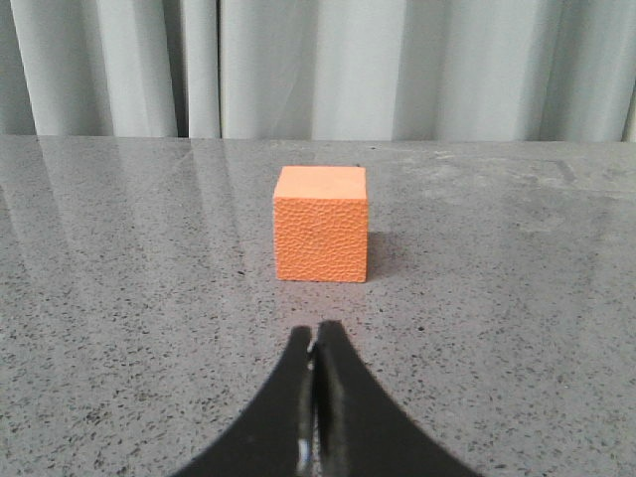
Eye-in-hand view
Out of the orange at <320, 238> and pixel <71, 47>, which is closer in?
The orange at <320, 238>.
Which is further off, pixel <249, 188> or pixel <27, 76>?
Pixel <27, 76>.
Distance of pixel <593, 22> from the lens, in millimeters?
594 millimeters.
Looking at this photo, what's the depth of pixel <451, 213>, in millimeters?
428 millimeters.
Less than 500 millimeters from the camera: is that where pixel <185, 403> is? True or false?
True.
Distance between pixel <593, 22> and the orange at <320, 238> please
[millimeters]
507 millimeters.
